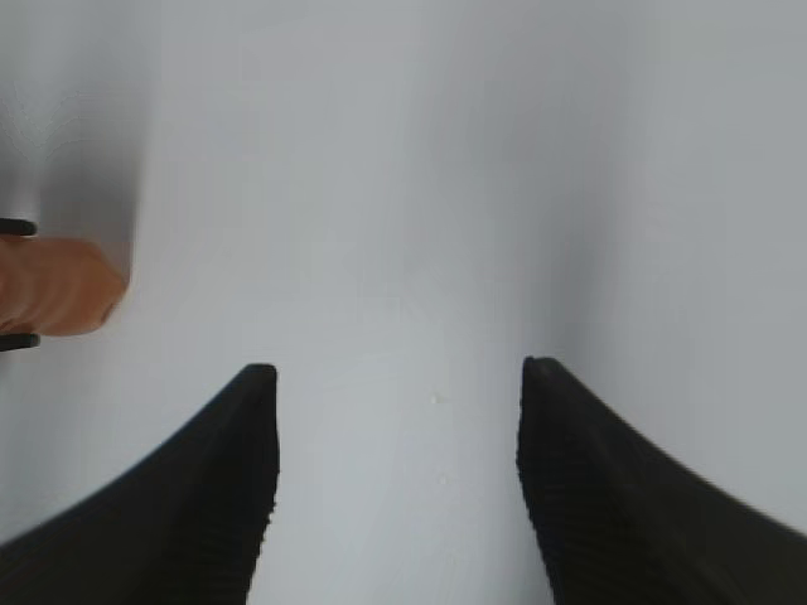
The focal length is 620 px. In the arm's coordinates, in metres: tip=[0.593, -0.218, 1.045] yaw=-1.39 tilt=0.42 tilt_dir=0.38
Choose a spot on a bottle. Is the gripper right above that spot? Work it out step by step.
Bottle: at (57, 288)
Where the gripper would land: (429, 310)
Gap right in the image ≈ -0.209 m
Gap up in the image ≈ 0.016 m
Image right, in the arm's axes = (cos(yaw), sin(yaw)) = (cos(-1.39), sin(-1.39)) = (0.180, -0.984)
Image up, in the arm's axes = (-sin(yaw), cos(yaw)) = (0.984, 0.180)
Move = gap right × image right + gap up × image up = -0.209 × (0.180, -0.984) + 0.016 × (0.984, 0.180) = (-0.022, 0.209) m
Target = tip + move = (0.593, -0.218) + (-0.022, 0.209) = (0.571, -0.009) m
Distance to move = √((-0.022)² + 0.209²) = 0.210 m
Lined up (within 0.02 m)? 0.210 ≥ 0.02, so no
